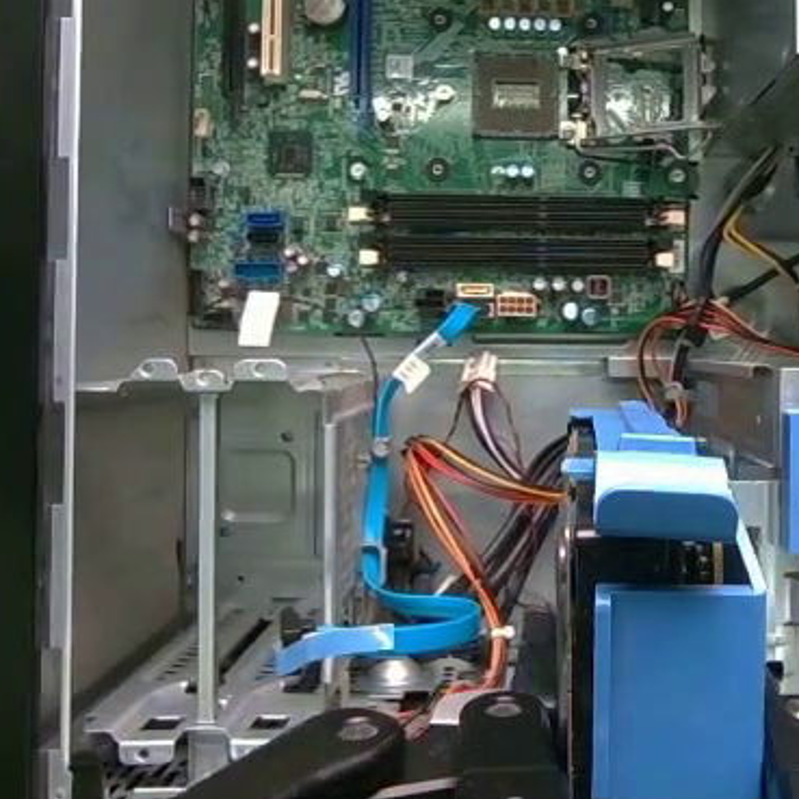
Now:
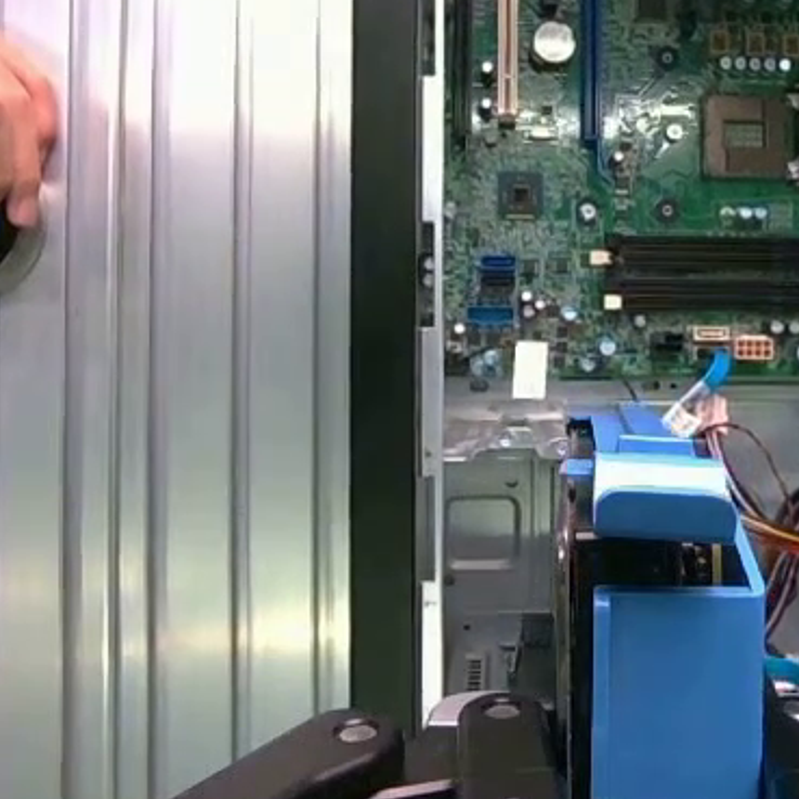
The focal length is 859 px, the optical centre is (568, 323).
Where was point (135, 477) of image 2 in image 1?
out of view
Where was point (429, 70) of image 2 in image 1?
[68, 12]
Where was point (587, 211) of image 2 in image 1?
[357, 169]
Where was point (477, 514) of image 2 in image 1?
[253, 467]
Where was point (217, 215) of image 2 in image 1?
hidden
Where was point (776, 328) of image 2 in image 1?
[539, 285]
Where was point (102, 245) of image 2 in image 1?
out of view
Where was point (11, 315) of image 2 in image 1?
out of view
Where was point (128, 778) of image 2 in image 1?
out of view
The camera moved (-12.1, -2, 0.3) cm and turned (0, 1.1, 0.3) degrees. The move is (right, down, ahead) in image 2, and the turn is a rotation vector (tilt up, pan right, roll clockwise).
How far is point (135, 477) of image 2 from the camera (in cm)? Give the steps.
Same point in image 1: out of view, so can't triangulate
Estimated depth: about 41.4 cm
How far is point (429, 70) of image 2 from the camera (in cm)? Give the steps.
Same point in image 1: (68, 12)
Lens distortion: small
Corrected for the turn = (68, 12) rotated by (0, -1.1, -0.3) degrees = (44, 11)
Disparity in x = 44 - 429 = -385 px
Pixels from centre = 44 - 568 = -524 px
Depth = (focal length * move right - pixels from centre * move ahead) / disparity = (859 * (-12.1) - (-524) * 0.3) / (-385) = (-10393.9 - (-157.2)) / (-385) = -10236.7 / (-385) = 26.6 cm
